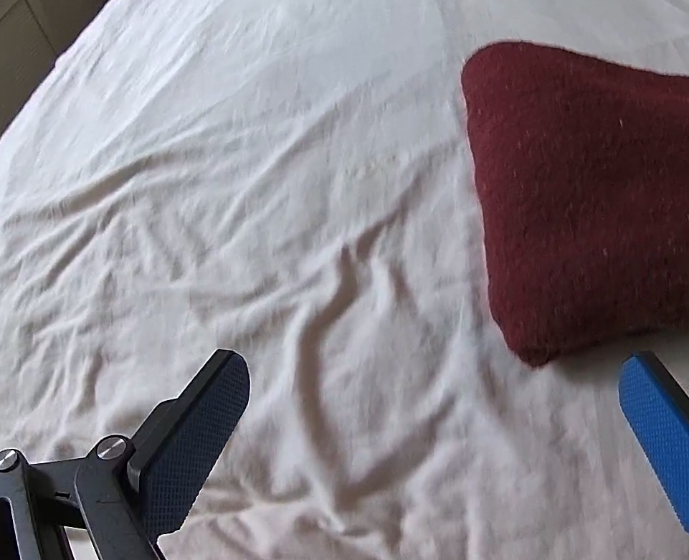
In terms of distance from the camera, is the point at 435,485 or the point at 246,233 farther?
the point at 246,233

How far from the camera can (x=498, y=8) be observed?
0.429 meters

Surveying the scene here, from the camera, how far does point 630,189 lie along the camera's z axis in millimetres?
229

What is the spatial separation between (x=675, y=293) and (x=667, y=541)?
168mm

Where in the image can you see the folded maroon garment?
(632, 201)

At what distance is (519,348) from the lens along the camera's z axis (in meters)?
0.236

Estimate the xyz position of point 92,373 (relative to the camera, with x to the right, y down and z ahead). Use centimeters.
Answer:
(-22.0, 8.5, 33.3)

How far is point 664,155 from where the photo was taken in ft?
0.764

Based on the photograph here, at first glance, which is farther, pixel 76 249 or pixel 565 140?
pixel 76 249

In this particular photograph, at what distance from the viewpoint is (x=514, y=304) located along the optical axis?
23.1 centimetres

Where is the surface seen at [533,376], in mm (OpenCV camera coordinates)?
(119, 65, 264)

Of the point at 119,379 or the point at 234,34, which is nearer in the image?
the point at 119,379

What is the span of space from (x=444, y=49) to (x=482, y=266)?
254 mm

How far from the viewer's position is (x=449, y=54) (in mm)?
405

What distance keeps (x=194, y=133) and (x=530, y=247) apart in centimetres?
34.9

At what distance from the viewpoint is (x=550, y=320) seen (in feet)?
0.719

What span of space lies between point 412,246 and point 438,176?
2.65 inches

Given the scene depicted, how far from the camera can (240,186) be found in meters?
0.382
